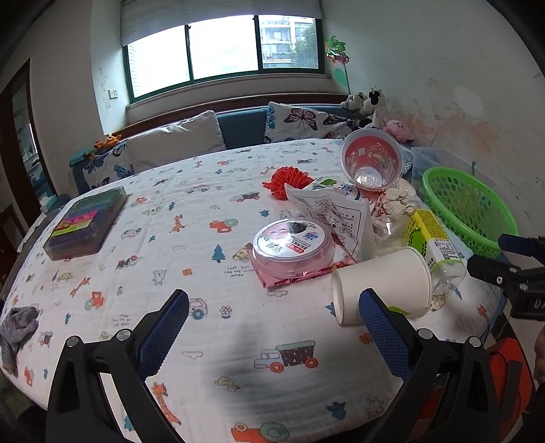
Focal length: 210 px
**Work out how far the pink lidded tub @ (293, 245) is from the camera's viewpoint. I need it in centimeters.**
Roughly 22 centimeters.

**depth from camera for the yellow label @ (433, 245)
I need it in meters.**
The yellow label @ (433, 245) sits about 0.18 meters away.

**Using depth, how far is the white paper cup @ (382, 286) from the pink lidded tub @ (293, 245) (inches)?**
~4 inches

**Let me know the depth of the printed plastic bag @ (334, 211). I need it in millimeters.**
211 millimeters or so.

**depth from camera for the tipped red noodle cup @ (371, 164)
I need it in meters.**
Roughly 0.28 meters.

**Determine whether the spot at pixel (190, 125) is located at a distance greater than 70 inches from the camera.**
no

